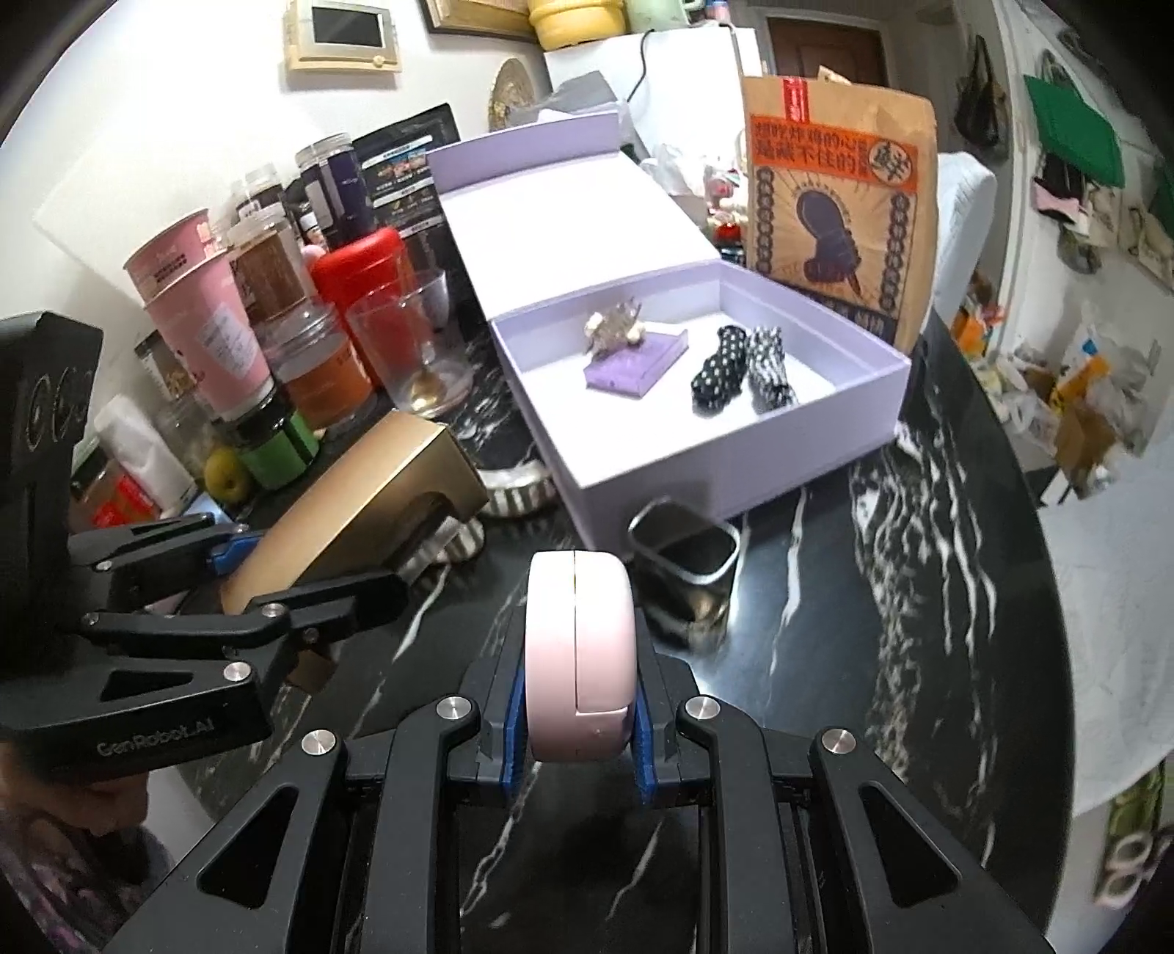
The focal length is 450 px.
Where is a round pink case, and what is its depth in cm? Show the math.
Pixel: (580, 621)
Endpoints: (524, 656), (635, 656)
Size in pixels = 635 - 524 = 111 px
Real size ≈ 2.0 cm
Depth = focal length × real size / size in pixels = 450 × 2.0 / 111 = 8.1 cm
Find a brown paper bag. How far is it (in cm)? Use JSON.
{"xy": [841, 160], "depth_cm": 21.5}
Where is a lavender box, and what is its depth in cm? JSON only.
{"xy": [613, 452], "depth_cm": 28.6}
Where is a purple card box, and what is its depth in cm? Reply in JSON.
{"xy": [629, 372], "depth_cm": 32.2}
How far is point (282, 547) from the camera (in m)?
0.13
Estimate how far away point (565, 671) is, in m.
0.08
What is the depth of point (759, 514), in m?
0.23
